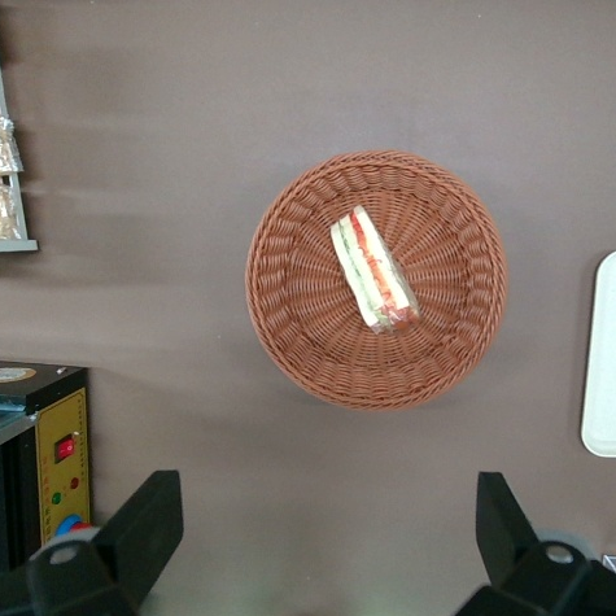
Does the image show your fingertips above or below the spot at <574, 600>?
above
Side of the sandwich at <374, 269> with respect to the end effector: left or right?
right
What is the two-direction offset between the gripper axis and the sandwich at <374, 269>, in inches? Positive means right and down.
0.7, -1.7
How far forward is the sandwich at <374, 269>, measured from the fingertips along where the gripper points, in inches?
14.4
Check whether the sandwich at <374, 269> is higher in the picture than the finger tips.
yes
